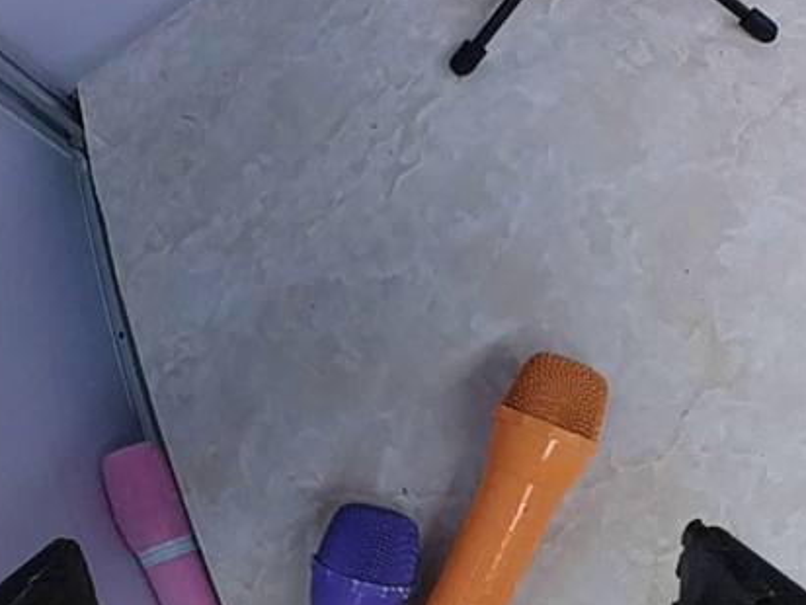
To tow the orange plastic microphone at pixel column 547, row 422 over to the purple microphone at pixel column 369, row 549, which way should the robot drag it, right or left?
left
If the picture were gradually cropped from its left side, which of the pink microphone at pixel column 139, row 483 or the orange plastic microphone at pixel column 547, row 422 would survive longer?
the orange plastic microphone
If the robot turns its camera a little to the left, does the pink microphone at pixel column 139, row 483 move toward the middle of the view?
yes
